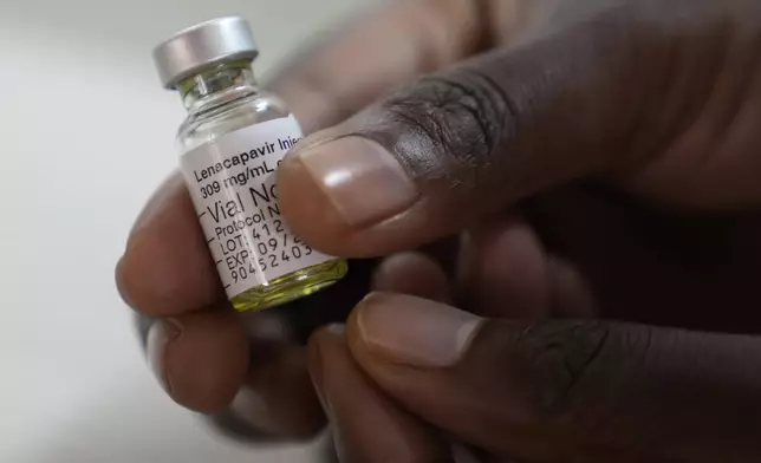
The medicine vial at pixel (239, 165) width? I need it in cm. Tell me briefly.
Probably around 1.5 cm.
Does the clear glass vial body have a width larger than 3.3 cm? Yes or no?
No
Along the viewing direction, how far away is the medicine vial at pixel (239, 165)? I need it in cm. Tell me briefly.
The depth is 18.4 cm.
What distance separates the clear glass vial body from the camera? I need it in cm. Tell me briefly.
Depth: 18.9 cm.
